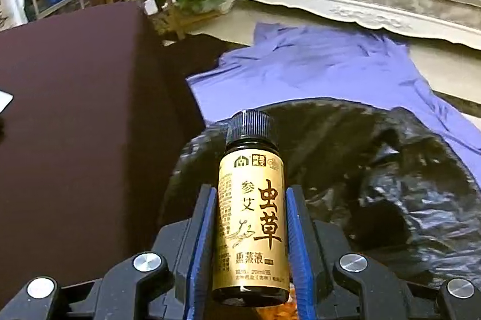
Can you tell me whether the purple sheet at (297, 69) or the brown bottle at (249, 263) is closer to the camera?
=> The brown bottle
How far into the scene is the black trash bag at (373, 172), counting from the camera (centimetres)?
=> 34.1 centimetres
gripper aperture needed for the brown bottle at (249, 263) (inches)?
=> 0.8 inches
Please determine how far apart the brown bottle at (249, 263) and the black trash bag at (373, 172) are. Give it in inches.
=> 10.8 inches
